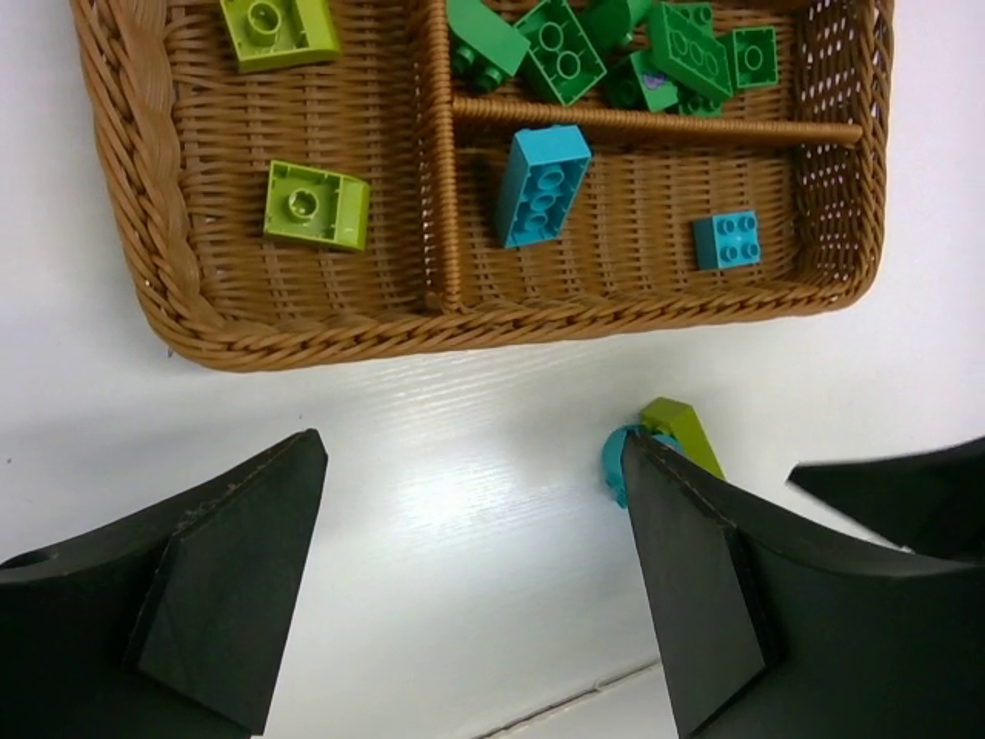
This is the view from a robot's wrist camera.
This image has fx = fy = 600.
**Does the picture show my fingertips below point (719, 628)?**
No.

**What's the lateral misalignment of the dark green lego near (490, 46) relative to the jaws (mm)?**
Right: 5 millimeters.

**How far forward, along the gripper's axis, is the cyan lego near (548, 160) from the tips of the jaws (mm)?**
161 millimeters.

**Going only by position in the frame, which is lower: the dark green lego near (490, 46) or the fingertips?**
The fingertips.

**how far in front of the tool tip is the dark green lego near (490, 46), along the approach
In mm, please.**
213 millimeters.

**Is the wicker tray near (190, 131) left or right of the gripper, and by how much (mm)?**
Left: 130 millimeters.

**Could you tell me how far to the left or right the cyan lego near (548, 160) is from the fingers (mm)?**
Right: 30 millimeters.

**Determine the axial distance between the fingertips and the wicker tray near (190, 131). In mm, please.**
173 millimeters.

